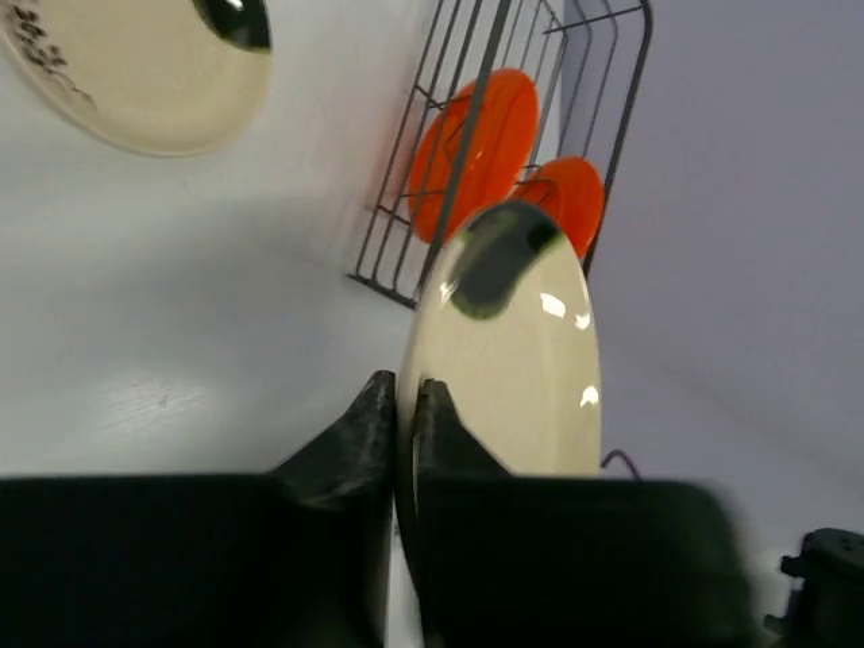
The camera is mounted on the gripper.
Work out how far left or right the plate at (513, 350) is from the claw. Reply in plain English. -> Lining my fingers up with the plate at (513, 350) takes a sideways move of 3.7 cm right.
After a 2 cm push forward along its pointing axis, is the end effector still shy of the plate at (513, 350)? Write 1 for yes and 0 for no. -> 1
